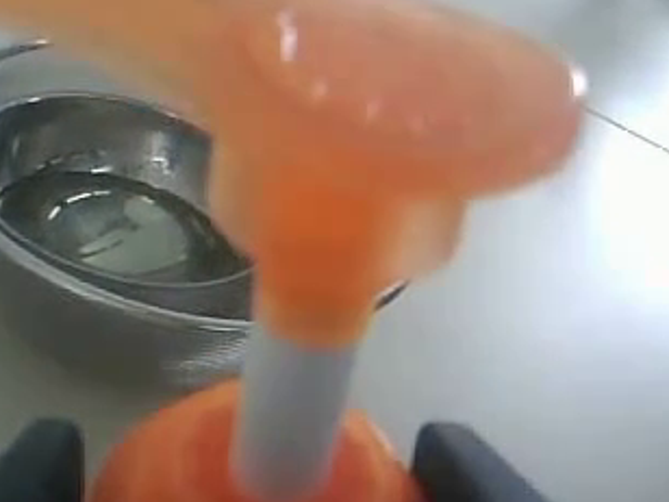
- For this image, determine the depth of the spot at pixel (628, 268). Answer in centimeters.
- The z-distance from the camera to the spot at pixel (628, 268) is 64.8 centimeters.
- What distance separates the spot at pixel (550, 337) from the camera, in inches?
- The z-distance from the camera to the spot at pixel (550, 337) is 22.3 inches.
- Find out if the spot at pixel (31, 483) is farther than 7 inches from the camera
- No.
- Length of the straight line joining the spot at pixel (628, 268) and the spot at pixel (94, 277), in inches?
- The vector from the spot at pixel (628, 268) to the spot at pixel (94, 277) has a length of 14.6 inches.
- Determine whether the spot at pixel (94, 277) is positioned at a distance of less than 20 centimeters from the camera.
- No.
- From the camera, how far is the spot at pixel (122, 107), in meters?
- Along the camera's viewing axis, the spot at pixel (122, 107) is 0.493 meters out.
